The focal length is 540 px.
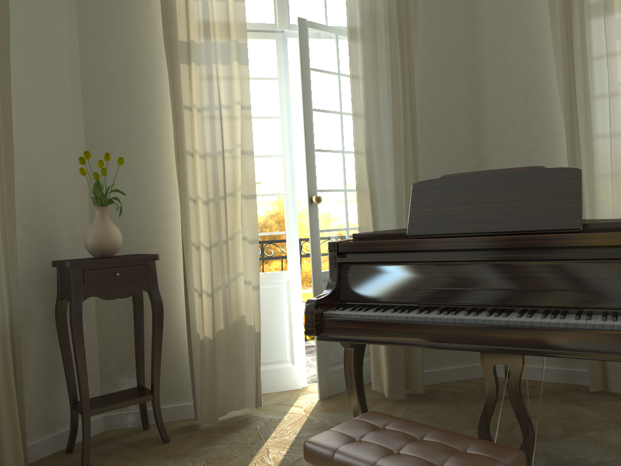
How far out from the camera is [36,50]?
3.16 m

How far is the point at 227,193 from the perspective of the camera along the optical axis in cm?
350

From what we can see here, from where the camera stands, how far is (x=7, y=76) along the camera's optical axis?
2.81 metres

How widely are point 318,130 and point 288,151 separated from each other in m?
0.31

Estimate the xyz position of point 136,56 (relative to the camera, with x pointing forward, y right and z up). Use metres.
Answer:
(3.50, -1.13, 1.15)

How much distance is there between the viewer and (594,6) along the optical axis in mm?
3542

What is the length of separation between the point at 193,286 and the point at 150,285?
1.13ft

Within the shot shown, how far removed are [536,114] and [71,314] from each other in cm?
335

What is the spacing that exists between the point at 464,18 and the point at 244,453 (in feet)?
11.2

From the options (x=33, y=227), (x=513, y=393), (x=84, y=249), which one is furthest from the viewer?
(x=84, y=249)

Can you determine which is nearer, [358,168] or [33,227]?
[33,227]

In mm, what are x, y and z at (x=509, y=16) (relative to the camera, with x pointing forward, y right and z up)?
(3963, 1468, 1593)

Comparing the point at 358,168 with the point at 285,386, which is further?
the point at 285,386

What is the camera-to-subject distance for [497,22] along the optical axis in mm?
4008

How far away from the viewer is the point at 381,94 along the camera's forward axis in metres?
3.75

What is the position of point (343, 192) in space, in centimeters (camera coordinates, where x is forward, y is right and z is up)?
(402, 25, 30)

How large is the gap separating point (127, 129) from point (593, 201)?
123 inches

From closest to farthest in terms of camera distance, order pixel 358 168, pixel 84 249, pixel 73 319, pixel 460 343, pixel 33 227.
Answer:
pixel 460 343, pixel 73 319, pixel 33 227, pixel 84 249, pixel 358 168

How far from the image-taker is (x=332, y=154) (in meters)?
3.96

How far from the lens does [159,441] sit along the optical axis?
3.21m

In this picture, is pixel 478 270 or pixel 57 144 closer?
pixel 478 270

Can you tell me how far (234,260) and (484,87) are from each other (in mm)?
2287

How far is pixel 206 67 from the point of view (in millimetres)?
3423
